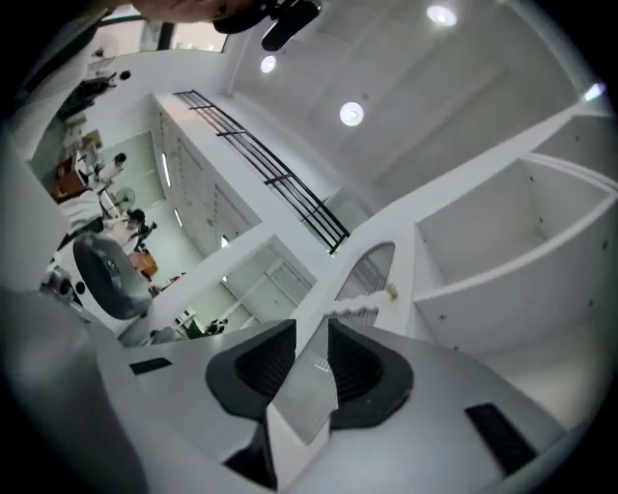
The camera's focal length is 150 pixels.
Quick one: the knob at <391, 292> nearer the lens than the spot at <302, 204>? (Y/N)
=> Y.
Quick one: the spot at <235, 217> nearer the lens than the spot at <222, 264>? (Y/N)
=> N.
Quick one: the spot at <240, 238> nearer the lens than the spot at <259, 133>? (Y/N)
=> Y.
